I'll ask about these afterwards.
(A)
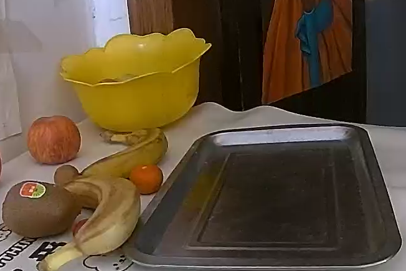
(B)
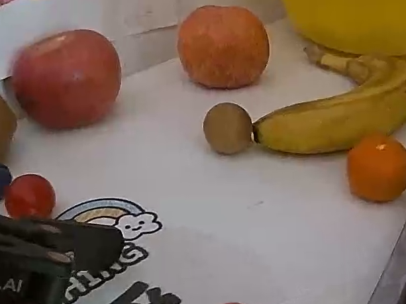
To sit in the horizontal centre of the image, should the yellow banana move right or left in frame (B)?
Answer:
Left
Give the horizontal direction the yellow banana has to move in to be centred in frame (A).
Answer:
Right
